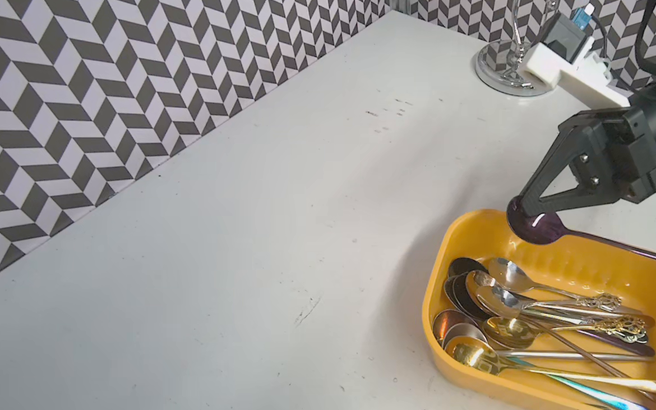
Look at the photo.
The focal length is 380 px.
- point x=634, y=406 z-depth: 268 millimeters
- viewer distance to the spoon located at x=644, y=254: 295 millimeters
- depth separation point x=429, y=251 to point x=359, y=8: 343 millimeters
- shallower of point x=642, y=299 and point x=104, y=354: Point x=642, y=299
